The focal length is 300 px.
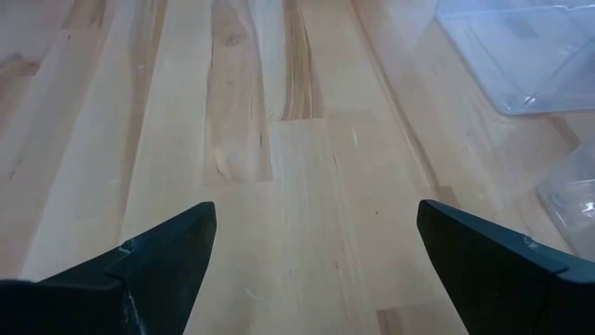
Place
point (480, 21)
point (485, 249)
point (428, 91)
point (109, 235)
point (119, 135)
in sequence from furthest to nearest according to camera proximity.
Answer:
1. point (480, 21)
2. point (428, 91)
3. point (119, 135)
4. point (109, 235)
5. point (485, 249)

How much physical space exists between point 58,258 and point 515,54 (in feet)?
1.210

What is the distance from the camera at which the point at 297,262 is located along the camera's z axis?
0.159 meters

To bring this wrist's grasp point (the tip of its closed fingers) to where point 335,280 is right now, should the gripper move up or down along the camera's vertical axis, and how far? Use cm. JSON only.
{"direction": "down", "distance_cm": 4.0}

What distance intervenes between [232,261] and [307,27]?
0.221m

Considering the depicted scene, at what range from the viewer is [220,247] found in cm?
16.3

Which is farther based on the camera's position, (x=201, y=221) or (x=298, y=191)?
(x=298, y=191)

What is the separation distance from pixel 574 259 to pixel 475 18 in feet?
1.015

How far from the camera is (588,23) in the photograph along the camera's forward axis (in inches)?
11.61

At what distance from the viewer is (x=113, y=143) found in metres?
0.199

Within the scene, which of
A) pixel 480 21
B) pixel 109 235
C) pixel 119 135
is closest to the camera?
pixel 109 235

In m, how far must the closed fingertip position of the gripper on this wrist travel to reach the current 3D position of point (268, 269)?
0.064

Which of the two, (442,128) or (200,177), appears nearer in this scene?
(200,177)

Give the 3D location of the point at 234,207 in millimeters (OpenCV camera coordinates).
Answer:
(-35, 24, 176)

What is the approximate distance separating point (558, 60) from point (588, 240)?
175 mm

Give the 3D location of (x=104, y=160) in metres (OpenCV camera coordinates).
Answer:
(-0.121, -0.004, 0.191)

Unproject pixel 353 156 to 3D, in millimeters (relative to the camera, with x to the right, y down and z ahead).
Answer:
(39, -6, 199)

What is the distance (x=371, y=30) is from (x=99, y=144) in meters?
0.245

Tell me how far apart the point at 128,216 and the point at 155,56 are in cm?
14.6

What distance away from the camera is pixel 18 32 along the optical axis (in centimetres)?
26.4

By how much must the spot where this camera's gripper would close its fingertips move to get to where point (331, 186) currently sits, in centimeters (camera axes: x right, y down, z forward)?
(1.2, -0.6, 7.7)

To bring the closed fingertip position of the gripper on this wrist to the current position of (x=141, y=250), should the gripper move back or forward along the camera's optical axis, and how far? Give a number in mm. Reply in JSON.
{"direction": "back", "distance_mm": 40}

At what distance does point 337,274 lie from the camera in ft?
0.514

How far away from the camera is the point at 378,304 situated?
0.488ft

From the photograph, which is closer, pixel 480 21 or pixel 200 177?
pixel 200 177

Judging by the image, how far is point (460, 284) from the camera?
86 millimetres

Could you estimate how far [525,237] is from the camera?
76mm
